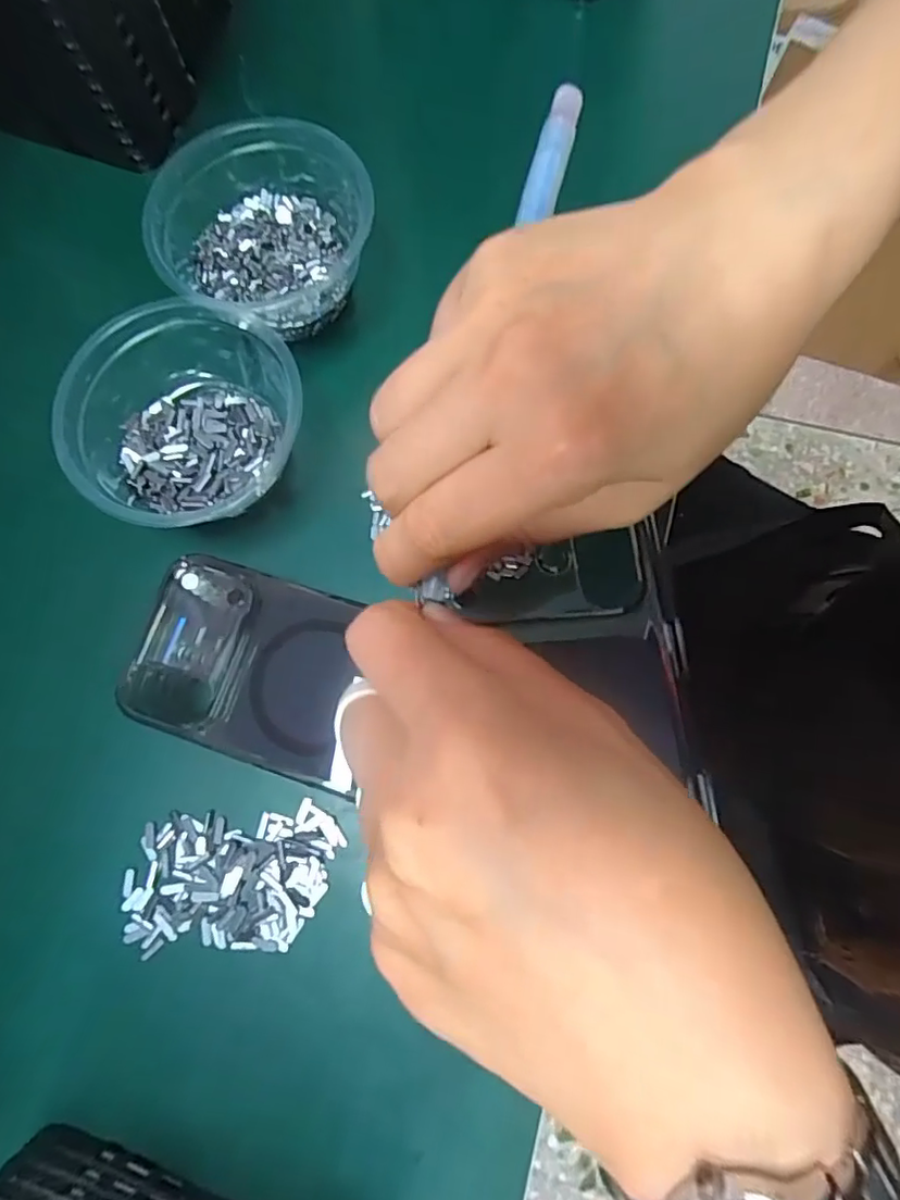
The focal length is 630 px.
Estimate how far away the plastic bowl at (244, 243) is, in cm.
32.6
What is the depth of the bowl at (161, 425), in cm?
30.5
